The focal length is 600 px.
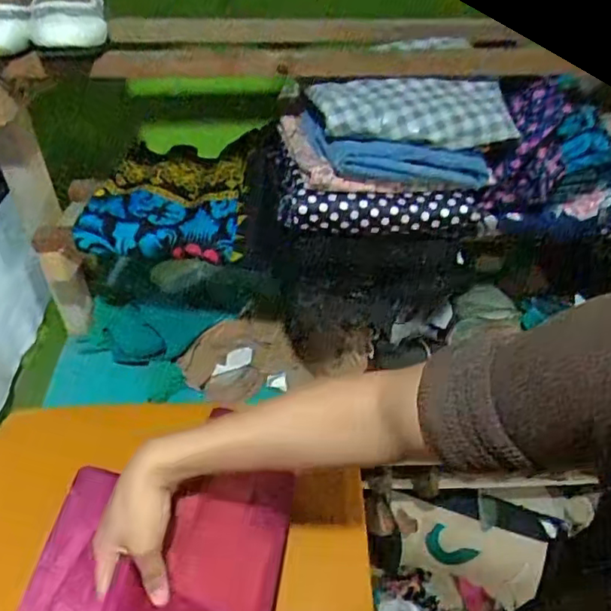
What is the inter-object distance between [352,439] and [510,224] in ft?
1.500

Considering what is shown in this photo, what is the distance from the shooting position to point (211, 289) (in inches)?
44.94

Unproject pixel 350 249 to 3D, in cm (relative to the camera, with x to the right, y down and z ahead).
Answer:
(5.7, -7.1, 75.6)

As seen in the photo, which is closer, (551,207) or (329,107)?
(329,107)

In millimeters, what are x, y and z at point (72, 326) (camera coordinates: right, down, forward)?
(-402, 36, 1030)

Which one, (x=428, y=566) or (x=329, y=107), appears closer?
(x=329, y=107)

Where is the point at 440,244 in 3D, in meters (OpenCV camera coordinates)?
(0.176, -0.079, 0.778)

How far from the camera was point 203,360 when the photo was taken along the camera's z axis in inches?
37.53

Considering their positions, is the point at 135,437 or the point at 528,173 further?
the point at 135,437

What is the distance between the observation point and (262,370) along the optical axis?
0.954m

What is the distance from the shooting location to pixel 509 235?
2.627ft

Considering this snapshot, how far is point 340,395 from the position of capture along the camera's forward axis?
1.441 feet

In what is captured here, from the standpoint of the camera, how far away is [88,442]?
81.0 centimetres

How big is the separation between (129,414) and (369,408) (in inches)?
18.49

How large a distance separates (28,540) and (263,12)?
759 millimetres

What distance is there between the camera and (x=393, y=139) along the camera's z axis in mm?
669

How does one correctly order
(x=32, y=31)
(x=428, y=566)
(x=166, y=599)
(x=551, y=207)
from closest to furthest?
(x=166, y=599) → (x=32, y=31) → (x=551, y=207) → (x=428, y=566)

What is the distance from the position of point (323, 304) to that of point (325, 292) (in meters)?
0.036

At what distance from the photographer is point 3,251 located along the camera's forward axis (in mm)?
904

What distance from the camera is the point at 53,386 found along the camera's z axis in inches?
39.42

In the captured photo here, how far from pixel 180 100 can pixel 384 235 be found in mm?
453

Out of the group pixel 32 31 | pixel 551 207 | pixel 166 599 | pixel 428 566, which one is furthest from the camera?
pixel 428 566

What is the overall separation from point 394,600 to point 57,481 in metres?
0.781
